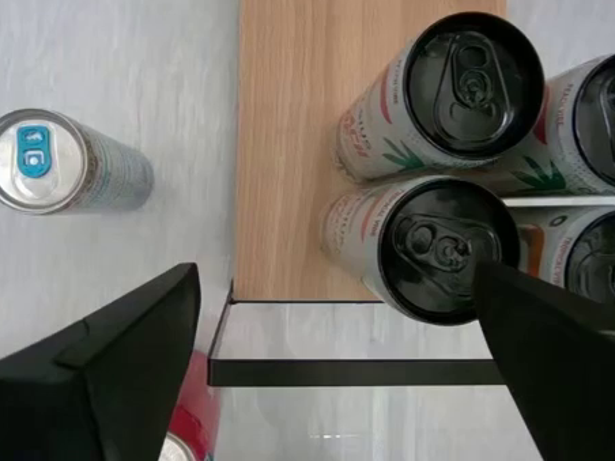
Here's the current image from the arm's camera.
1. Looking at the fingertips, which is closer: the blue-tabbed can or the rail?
the rail
